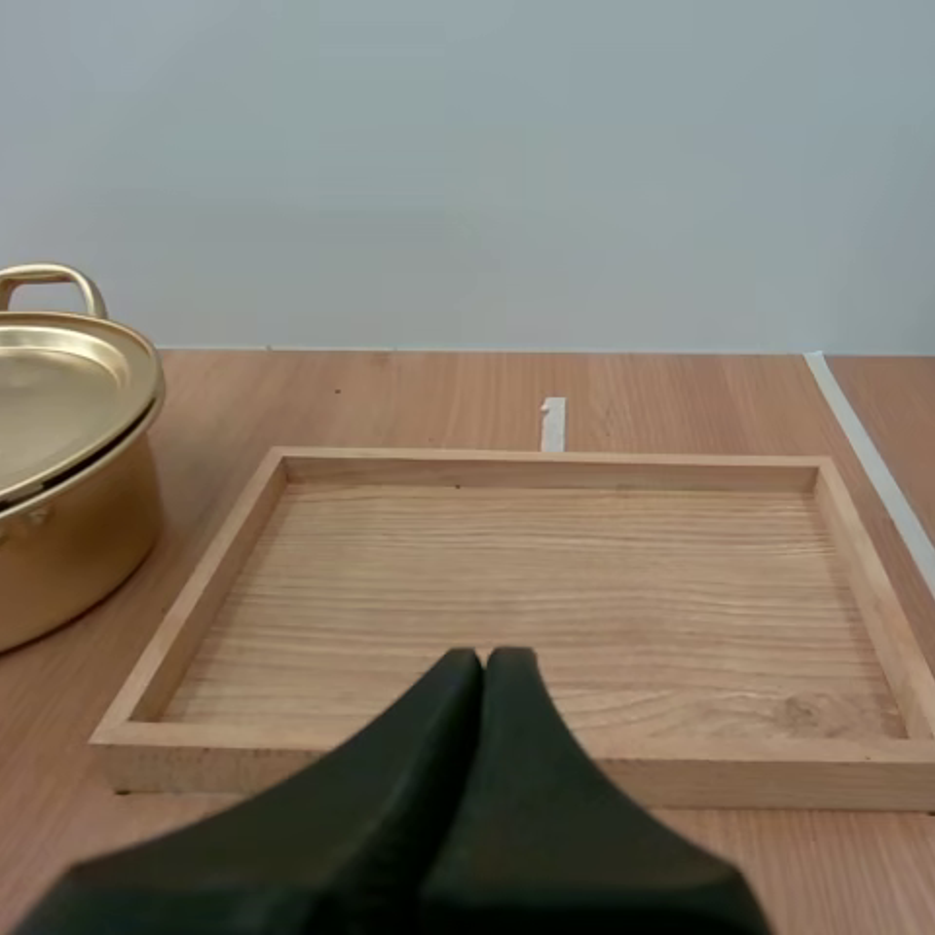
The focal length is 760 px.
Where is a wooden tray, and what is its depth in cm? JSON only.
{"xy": [530, 583], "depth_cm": 29.9}
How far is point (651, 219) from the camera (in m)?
0.433
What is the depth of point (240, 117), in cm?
40.3
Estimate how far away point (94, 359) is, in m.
0.326
